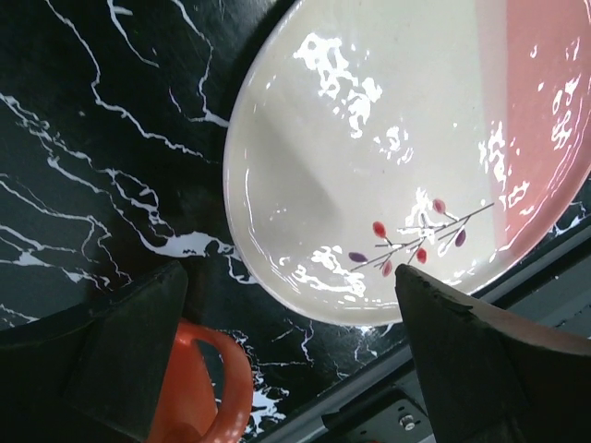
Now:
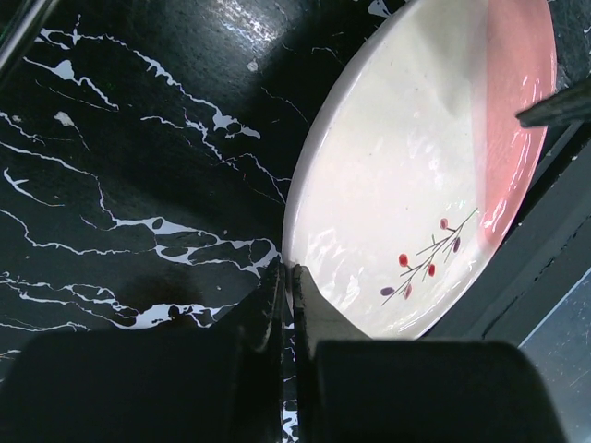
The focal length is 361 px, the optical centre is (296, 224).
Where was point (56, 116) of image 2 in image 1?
out of view
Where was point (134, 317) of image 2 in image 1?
[166, 238]
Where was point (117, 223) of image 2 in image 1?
[206, 116]
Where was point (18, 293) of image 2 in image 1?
[47, 155]
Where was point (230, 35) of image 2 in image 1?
out of view
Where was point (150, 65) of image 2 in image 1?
out of view
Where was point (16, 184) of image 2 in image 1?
[115, 11]
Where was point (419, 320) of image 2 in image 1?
hidden
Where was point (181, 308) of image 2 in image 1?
[222, 247]
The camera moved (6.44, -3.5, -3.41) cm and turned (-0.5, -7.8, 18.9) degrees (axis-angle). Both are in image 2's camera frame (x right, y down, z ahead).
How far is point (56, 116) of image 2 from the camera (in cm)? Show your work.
In image 1: out of view, so can't triangulate
Estimated depth ≈ 16.1 cm
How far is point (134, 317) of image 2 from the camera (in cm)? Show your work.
In image 1: (166, 238)
Lens distortion: small
With the camera's turn undone = (166, 238) rotated by (0.5, 7.8, -18.9) degrees = (229, 266)
Shift in x = 229 - 134 = 95 px
Pixels from centre = 229 - 296 = -67 px
Depth = (focal length * move right - pixels from centre * move ahead) / shift = (361 * 6.44 - (-67) * (-3.41)) / 95 = (2324.84 - 228.47) / 95 = 2096.37 / 95 = 22.1 cm
